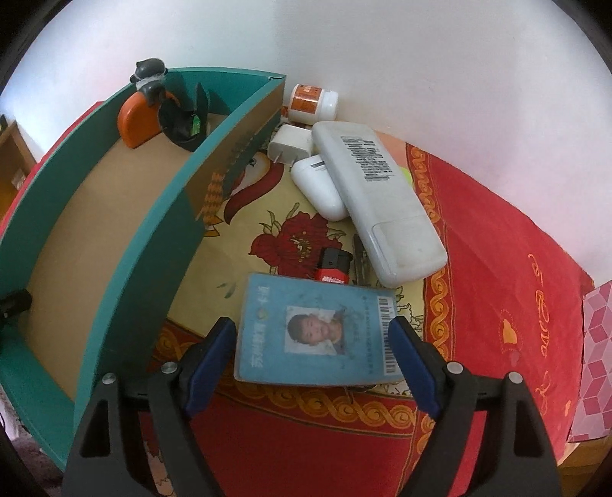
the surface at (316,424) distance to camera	106 mm
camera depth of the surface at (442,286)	156 mm
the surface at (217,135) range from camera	114 mm
